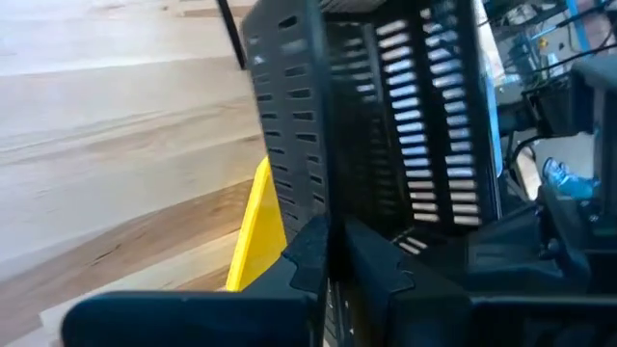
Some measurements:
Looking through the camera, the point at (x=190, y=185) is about 297 mm away.
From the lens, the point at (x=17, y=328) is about 222 mm away.
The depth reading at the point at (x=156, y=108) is 292 mm.
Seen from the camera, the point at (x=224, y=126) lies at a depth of 323 mm.
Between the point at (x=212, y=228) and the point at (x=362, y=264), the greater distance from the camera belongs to the point at (x=212, y=228).
